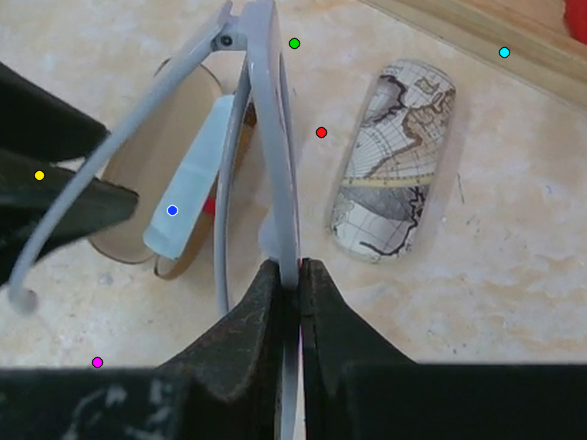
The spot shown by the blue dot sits 15.3 in from the camera.
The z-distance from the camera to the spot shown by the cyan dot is 15.5 in.
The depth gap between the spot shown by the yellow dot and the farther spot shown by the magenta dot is 9.5 in.
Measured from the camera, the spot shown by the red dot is 16.2 in away.
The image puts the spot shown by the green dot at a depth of 17.2 in.
